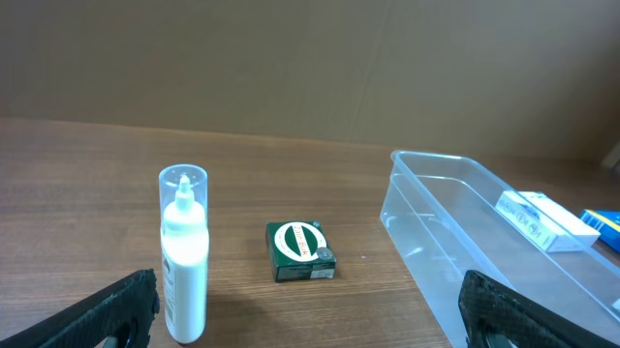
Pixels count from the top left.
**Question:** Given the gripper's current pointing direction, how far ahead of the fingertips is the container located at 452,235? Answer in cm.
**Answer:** 15.7 cm

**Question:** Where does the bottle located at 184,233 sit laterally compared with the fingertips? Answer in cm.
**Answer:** 8.1 cm left

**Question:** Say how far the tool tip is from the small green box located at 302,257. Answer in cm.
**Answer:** 22.9 cm

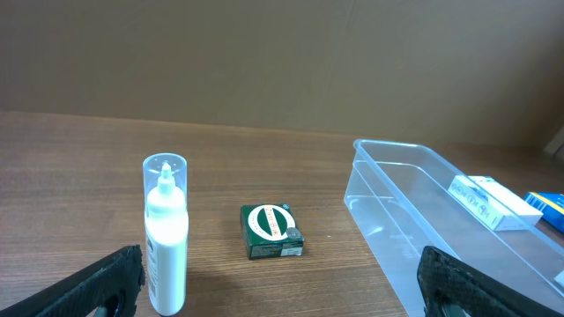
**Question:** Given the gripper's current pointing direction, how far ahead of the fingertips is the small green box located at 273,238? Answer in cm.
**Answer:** 17.5 cm

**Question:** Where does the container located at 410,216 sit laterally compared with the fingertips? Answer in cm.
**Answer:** 12.4 cm right

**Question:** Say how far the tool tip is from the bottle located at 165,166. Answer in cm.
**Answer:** 14.1 cm

